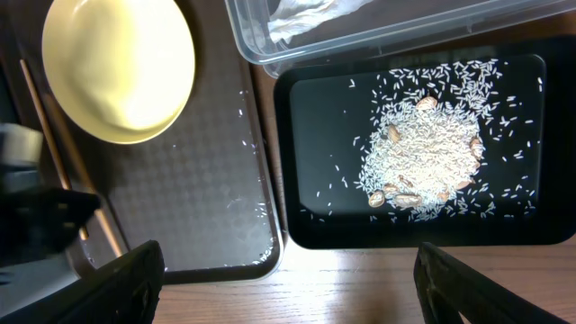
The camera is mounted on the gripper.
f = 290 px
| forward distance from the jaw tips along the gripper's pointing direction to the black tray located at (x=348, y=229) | 20cm. |
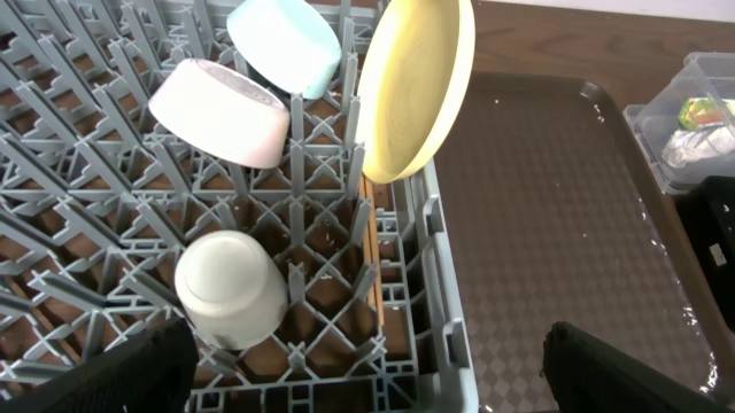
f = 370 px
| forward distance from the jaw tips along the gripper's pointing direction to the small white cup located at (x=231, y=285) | 11cm. |
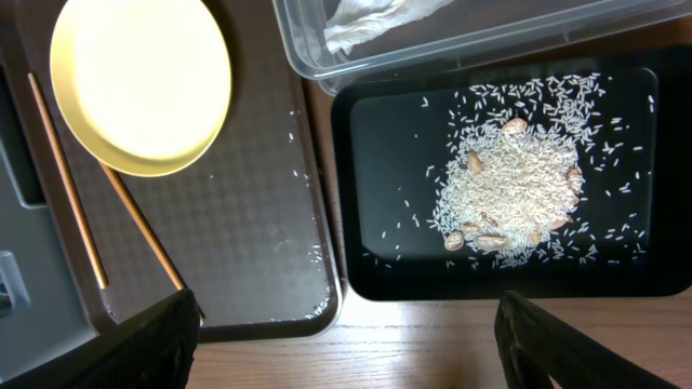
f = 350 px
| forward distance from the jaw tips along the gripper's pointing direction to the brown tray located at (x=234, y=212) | 24cm. |
